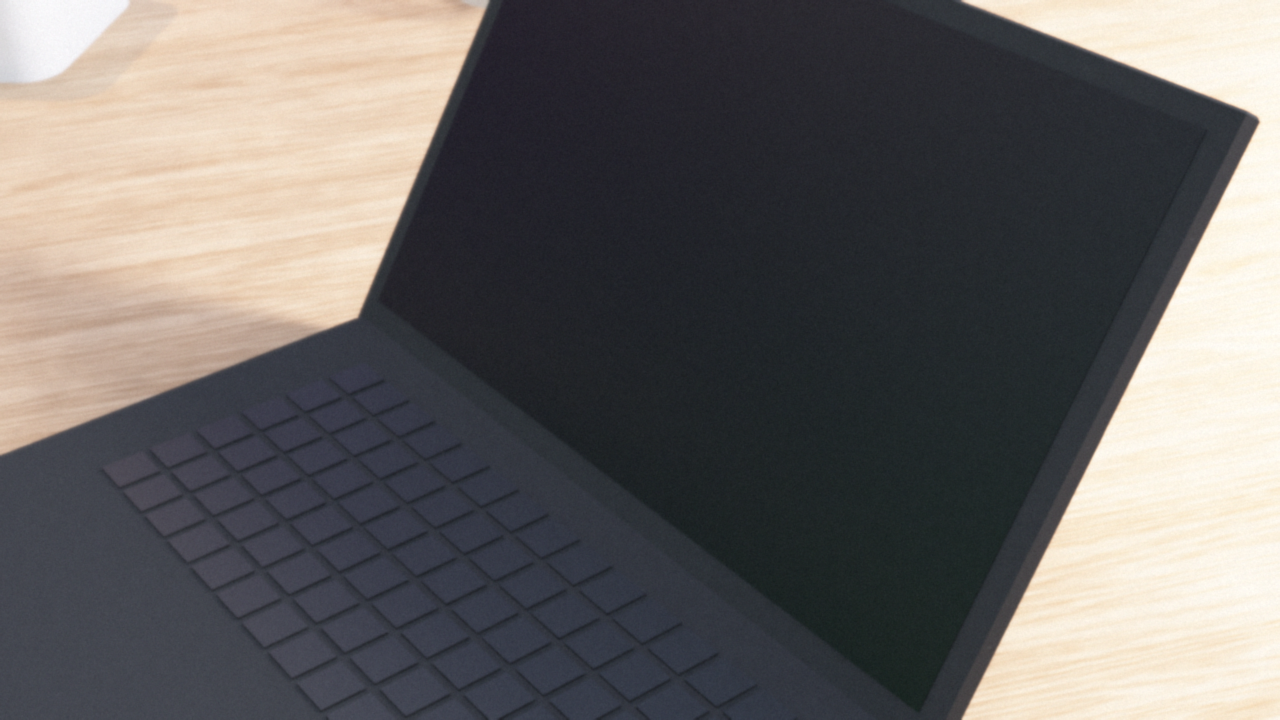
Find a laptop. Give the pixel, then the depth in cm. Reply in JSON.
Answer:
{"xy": [648, 390], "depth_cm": 66.5}

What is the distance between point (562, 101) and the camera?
724 millimetres

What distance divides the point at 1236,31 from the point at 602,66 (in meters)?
0.467

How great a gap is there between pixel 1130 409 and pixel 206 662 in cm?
35.6

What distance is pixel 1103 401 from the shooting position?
53.9 centimetres

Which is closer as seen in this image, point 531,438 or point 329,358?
point 531,438

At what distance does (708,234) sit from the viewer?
658mm

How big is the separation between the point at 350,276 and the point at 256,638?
0.260m

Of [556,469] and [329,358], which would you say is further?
[329,358]

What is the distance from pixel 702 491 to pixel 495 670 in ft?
0.309

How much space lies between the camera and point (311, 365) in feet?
2.492

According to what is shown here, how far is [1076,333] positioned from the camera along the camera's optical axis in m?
0.548

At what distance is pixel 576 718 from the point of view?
0.579m

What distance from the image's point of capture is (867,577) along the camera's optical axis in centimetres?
58.5

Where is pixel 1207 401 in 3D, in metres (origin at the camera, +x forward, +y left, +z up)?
(0.732, -0.217, -0.016)

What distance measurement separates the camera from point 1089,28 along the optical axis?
1042mm

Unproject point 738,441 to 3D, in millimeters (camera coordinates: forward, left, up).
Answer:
(632, -33, -27)

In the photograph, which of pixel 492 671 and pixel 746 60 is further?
pixel 746 60
